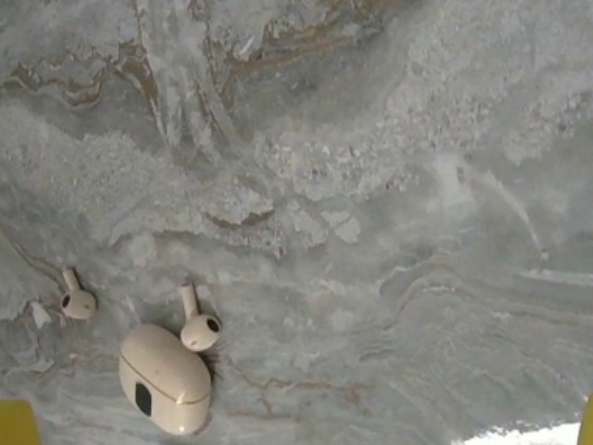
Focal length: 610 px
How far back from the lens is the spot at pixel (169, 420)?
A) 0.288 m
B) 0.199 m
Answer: A) 0.288 m
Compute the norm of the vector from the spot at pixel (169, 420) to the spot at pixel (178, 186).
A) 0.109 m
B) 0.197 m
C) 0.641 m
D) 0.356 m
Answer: A) 0.109 m
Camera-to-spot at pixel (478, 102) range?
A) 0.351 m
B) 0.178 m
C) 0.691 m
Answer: B) 0.178 m
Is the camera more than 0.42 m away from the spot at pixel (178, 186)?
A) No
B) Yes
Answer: A) No
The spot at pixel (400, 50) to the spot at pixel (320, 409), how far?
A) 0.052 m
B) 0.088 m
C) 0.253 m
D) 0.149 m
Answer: D) 0.149 m
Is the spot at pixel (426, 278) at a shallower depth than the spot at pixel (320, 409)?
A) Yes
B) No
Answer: A) Yes
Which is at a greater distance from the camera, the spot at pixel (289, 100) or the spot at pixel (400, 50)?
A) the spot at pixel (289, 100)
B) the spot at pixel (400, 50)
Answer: A) the spot at pixel (289, 100)
